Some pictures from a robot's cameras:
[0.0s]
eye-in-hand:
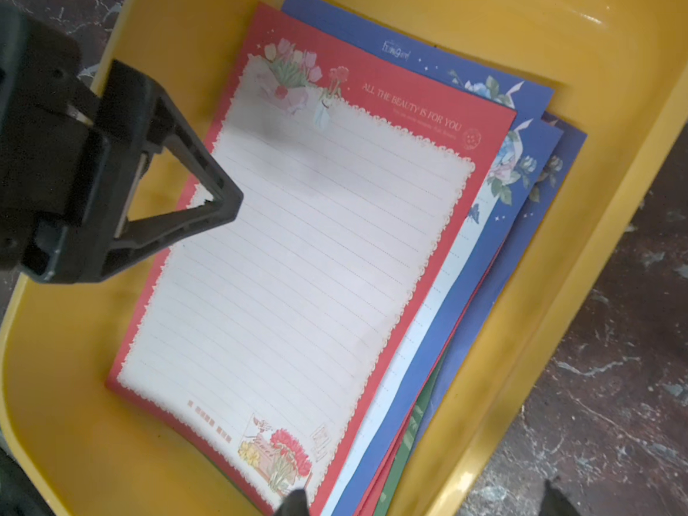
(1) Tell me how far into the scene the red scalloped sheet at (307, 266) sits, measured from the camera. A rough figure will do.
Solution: 24 cm
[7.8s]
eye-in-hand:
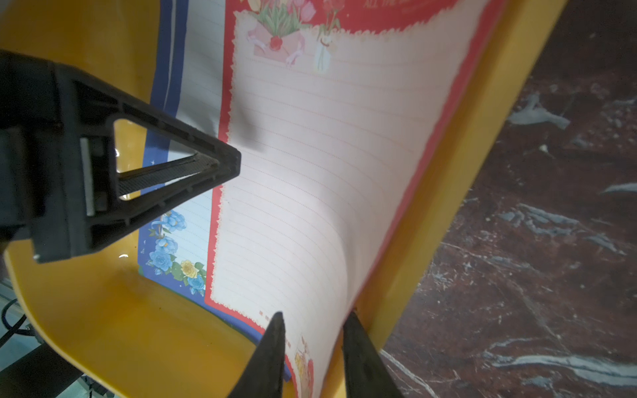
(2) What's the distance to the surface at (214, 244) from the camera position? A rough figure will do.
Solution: 19 cm
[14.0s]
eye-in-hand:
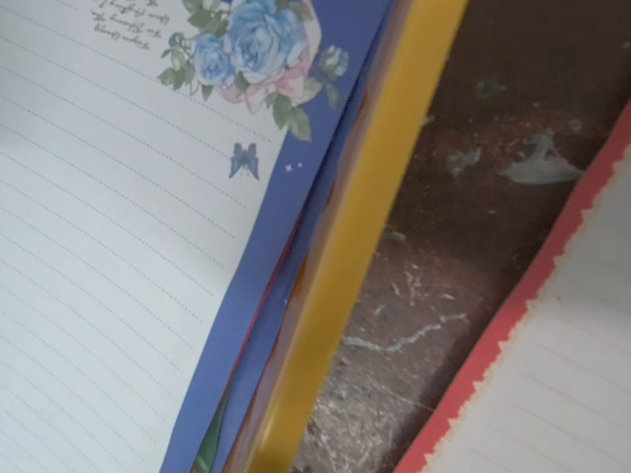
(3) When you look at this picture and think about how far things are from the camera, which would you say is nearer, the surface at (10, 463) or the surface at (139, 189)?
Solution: the surface at (139, 189)
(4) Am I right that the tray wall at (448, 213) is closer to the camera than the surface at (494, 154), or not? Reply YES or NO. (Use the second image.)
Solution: YES
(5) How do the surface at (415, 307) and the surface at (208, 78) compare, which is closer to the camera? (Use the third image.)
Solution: the surface at (208, 78)
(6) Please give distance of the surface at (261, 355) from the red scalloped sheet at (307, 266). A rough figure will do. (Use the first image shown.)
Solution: 6 cm
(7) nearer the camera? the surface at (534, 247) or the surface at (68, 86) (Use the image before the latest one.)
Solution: the surface at (68, 86)
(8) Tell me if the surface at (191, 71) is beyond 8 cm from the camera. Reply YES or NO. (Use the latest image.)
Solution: YES
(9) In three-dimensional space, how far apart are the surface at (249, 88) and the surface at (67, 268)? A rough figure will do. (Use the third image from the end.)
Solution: 16 cm
